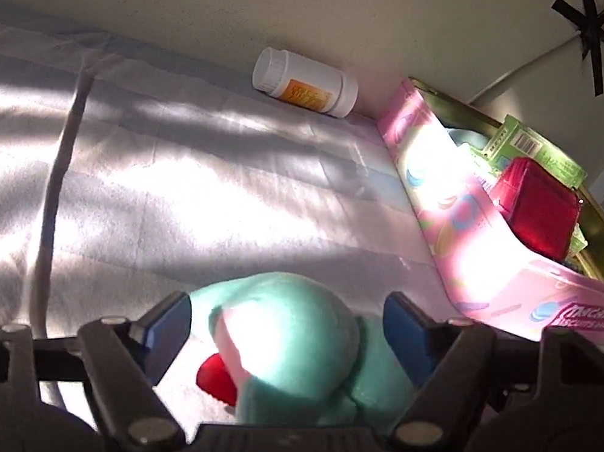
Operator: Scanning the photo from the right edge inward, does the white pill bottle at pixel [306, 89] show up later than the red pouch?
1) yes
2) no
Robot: 1
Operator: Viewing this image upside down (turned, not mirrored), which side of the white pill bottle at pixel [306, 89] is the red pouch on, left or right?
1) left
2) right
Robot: 1
